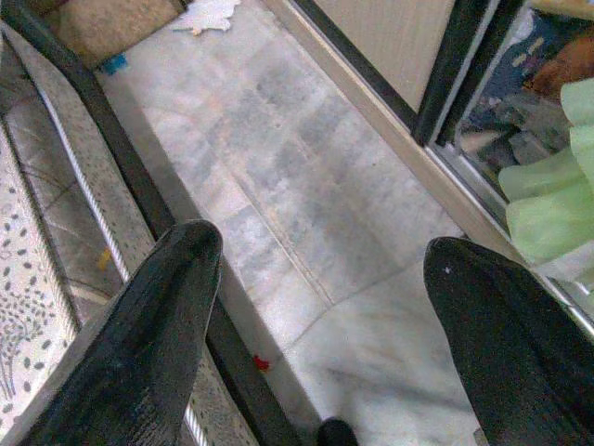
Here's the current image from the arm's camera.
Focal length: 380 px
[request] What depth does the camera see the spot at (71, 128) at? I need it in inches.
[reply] 22 in.
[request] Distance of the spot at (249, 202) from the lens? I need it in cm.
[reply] 79 cm.
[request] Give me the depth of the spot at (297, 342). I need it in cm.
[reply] 70 cm.
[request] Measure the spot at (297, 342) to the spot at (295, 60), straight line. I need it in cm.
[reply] 62 cm.
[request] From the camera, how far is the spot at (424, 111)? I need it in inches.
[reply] 25 in.
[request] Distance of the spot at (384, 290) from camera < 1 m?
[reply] Yep.
